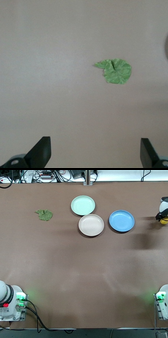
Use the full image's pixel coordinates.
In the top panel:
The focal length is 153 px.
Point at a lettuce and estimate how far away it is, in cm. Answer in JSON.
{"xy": [115, 71], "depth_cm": 62.5}
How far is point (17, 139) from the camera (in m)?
0.67
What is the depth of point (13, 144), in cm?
66.8
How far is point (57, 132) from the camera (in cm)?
65.8
